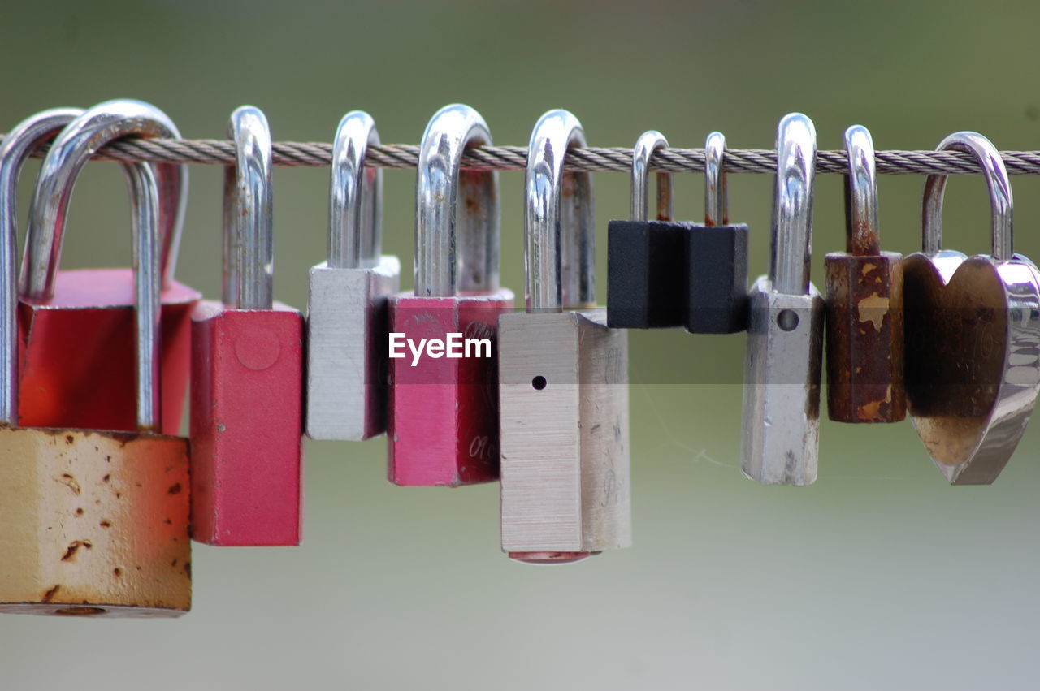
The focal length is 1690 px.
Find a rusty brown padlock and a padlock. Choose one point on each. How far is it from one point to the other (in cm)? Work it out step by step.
Rusty brown padlock: at (864, 305), depth ~ 27.0 cm
Padlock: at (561, 375), depth ~ 27.2 cm
Difference across the image ~ 5.0 cm
Depth difference = 27.2 - 27.0 = 0.2 cm
Straight-line distance = sqrt(difference across the image**2 + depth difference**2) = sqrt(5.0**2 + 0.2**2) = 5.0 cm
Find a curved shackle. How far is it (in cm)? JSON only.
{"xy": [248, 214], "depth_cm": 28.0}
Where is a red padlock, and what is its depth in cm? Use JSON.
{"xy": [248, 371], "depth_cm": 27.9}
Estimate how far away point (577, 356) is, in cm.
27.2
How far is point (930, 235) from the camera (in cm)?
29.0
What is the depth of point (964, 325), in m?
0.27
